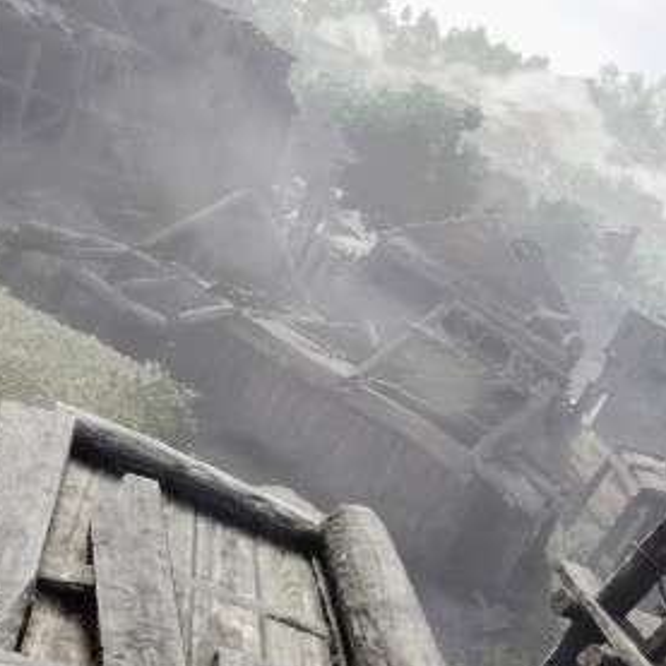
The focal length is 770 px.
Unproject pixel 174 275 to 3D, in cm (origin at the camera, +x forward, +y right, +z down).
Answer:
(2706, -500, -161)

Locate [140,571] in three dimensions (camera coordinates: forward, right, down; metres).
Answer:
(3.83, -0.95, 1.19)

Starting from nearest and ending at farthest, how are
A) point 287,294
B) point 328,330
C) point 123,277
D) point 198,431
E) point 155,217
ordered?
point 198,431 < point 123,277 < point 328,330 < point 287,294 < point 155,217

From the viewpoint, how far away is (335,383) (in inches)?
938

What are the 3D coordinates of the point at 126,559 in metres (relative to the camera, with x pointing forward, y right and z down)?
(3.85, -1.02, 1.13)

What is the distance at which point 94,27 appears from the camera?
130ft

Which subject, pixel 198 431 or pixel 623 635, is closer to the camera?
pixel 623 635

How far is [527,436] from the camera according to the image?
85.4 ft

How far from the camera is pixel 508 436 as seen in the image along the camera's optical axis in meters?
23.6

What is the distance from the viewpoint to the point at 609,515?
35.3 meters

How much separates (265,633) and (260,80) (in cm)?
4730

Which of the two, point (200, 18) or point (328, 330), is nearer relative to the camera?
point (328, 330)

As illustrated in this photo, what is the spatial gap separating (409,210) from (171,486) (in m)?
47.5

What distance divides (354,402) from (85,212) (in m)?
19.0

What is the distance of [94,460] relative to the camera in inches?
192

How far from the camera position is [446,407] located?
26600 mm

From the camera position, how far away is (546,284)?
49.4 metres

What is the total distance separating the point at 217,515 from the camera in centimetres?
509

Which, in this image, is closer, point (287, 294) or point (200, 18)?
point (287, 294)

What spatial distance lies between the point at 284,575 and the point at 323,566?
36 cm

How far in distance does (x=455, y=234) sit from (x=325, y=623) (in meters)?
39.2

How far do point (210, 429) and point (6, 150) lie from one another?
56.3 ft

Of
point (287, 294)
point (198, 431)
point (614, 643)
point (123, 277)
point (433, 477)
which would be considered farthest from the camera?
point (287, 294)
